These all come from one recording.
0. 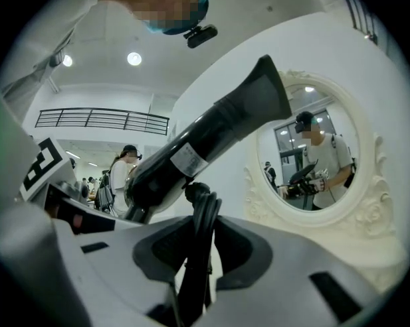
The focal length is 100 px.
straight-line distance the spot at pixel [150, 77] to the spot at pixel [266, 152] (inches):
197.8
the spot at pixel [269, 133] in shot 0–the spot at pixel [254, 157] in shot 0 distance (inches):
5.9
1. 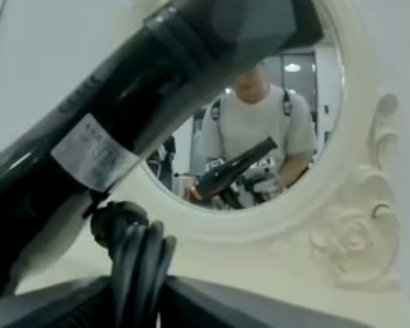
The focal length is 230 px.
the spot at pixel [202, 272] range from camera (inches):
15.9
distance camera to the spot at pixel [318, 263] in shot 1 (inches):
14.6
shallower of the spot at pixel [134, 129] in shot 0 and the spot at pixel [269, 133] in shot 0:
spot at pixel [269, 133] in shot 0
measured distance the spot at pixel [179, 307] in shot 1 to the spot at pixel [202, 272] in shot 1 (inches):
13.5
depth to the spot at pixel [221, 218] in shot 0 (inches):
3.7
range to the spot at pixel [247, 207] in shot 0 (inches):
19.1
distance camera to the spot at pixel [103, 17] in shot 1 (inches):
19.8
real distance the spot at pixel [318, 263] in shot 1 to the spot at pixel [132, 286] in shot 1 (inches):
14.7
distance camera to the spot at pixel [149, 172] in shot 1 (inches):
18.6
